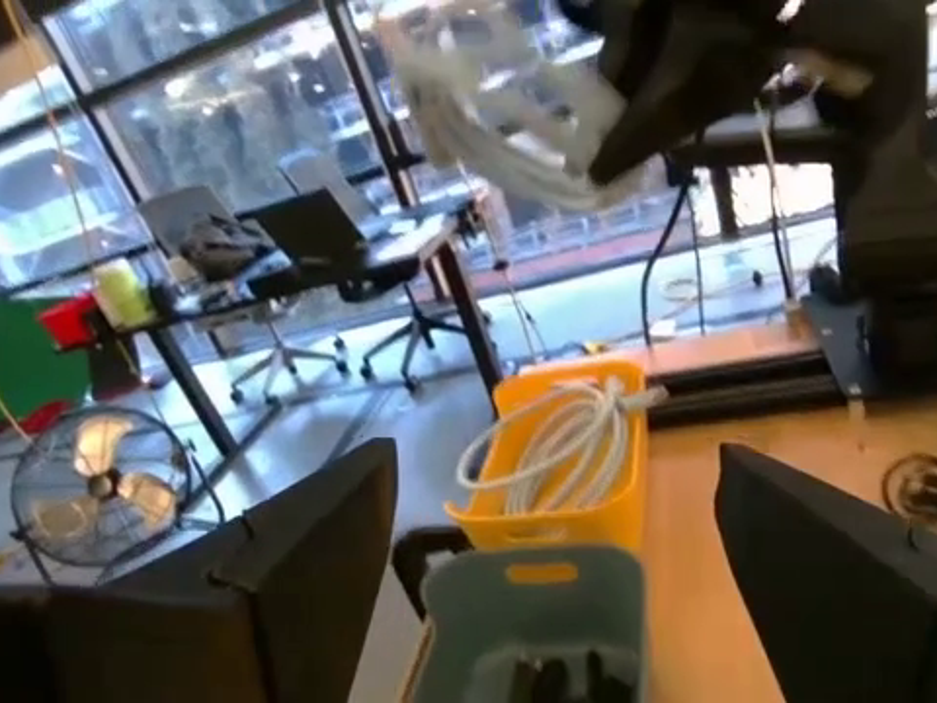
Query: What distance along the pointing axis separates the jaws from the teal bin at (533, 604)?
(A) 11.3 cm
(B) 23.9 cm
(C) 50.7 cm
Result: B
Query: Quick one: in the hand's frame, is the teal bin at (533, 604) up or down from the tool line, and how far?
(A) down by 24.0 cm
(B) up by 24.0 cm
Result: A
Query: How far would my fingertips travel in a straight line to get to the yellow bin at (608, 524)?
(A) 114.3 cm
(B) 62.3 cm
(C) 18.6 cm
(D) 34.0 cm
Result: D
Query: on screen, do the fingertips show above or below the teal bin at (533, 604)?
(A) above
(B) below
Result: A
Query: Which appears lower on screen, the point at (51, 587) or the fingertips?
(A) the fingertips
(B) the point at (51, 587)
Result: B
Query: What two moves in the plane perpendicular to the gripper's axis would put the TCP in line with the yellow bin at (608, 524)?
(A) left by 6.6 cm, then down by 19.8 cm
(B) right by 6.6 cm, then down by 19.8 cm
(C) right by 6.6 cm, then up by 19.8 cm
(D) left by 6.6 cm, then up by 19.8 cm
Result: B
